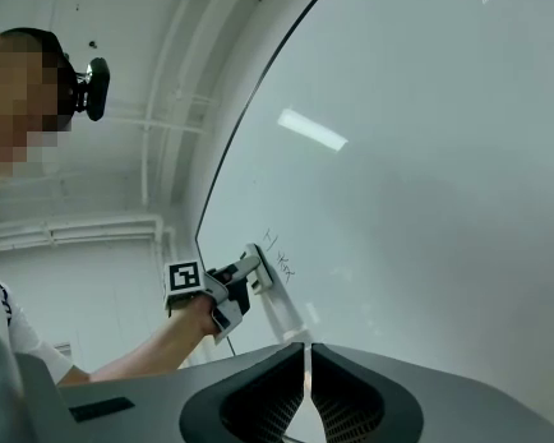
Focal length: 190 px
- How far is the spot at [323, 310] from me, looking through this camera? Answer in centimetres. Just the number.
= 29.7
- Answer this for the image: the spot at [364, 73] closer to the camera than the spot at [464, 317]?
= No
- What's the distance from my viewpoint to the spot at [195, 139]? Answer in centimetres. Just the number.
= 219.5
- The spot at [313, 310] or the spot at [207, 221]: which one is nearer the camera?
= spot at [313, 310]
